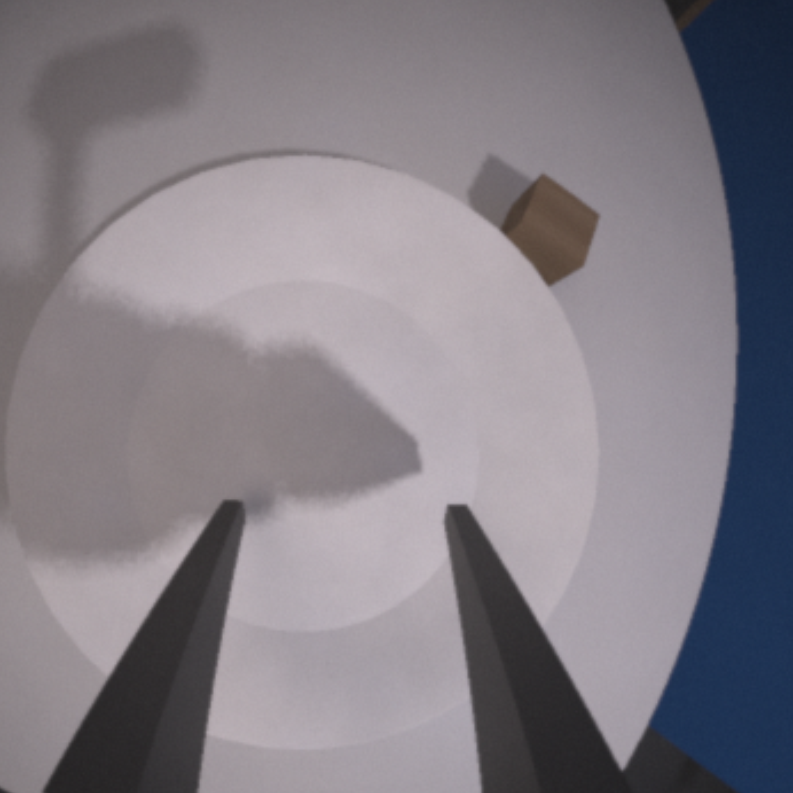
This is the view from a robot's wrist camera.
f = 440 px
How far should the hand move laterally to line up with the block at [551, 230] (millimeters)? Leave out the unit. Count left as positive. -80
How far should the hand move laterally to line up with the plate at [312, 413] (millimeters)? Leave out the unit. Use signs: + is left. 12
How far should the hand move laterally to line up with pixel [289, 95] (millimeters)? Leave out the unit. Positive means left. 28
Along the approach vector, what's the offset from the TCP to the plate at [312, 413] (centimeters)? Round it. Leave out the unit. 3
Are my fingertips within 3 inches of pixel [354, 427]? Yes.
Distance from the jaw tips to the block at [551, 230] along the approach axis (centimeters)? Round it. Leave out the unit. 6
